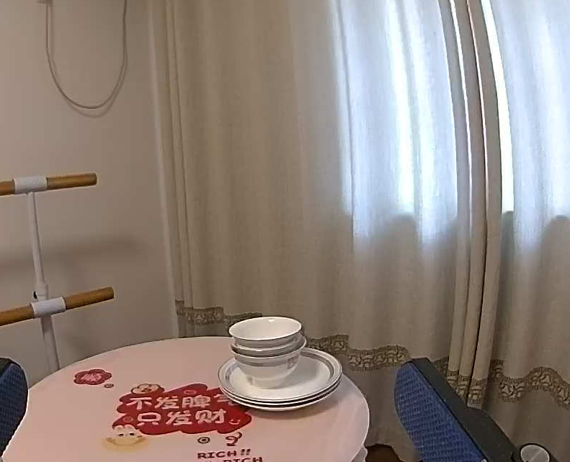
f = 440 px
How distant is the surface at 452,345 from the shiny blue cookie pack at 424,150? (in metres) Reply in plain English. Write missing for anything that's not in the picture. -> missing
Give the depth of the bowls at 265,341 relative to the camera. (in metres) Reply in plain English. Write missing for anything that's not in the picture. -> Roughly 0.70 m.
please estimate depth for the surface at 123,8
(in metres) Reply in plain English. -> The camera is 2.03 m from the surface at 123,8.
